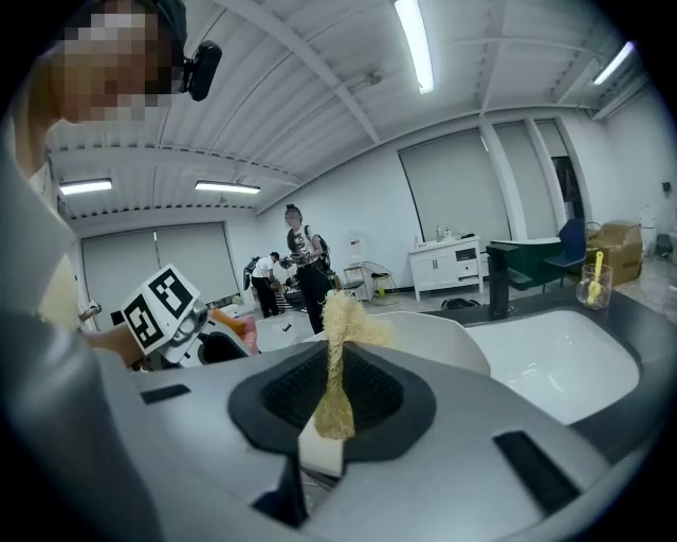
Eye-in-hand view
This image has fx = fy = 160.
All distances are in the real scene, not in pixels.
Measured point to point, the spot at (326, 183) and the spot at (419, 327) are 351.0 centimetres apart.
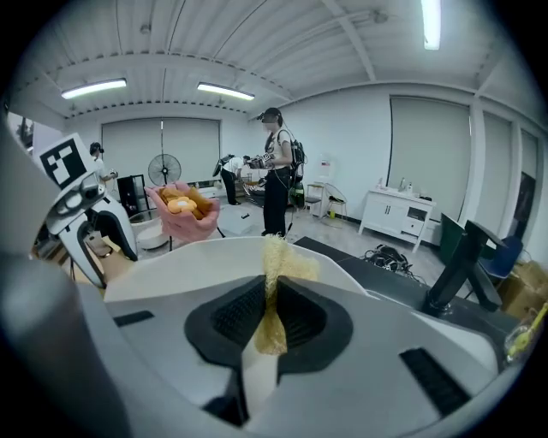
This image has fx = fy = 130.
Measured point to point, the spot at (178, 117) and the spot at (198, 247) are 440.6 centimetres apart.
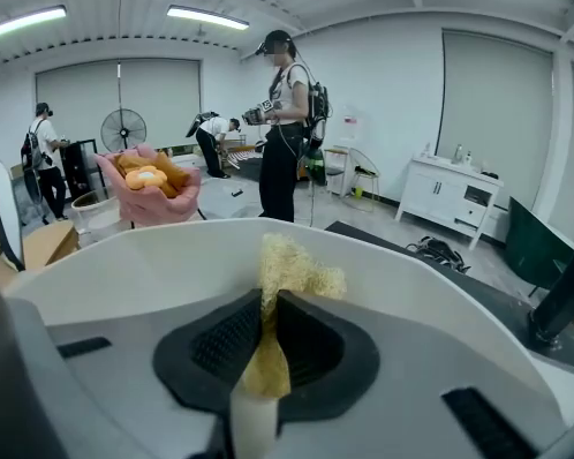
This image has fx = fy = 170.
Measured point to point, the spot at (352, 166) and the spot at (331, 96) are 121.7 centimetres apart.
